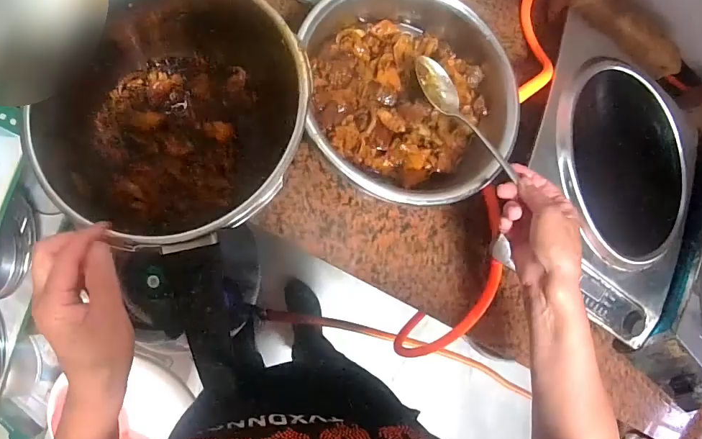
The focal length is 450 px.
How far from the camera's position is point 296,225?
51.0 cm

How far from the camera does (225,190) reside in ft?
1.59

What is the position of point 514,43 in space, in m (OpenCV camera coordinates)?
(0.253, -0.260, 0.597)

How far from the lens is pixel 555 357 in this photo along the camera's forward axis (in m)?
0.35

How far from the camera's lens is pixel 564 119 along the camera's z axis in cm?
50.2

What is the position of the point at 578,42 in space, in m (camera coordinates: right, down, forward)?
(0.317, -0.236, 0.510)

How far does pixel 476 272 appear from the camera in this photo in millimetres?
557

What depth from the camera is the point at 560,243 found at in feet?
1.16

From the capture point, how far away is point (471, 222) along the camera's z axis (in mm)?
563

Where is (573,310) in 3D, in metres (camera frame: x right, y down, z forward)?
(0.197, 0.074, 0.346)

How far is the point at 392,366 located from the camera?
4.668 ft

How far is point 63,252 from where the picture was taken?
255mm
